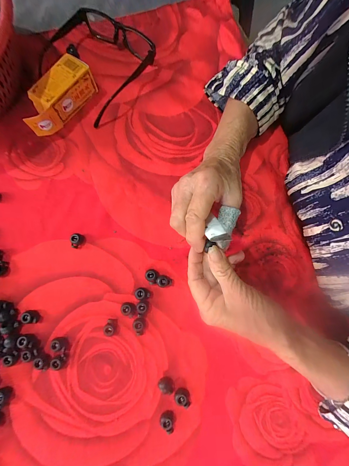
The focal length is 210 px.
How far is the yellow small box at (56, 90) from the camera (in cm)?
29.3
